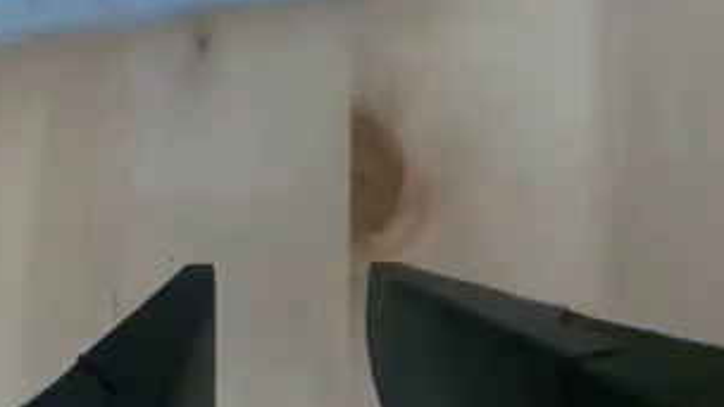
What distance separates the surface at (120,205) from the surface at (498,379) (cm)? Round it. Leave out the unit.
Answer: 10
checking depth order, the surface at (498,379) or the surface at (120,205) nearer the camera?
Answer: surface at (498,379)
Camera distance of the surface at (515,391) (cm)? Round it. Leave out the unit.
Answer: 7
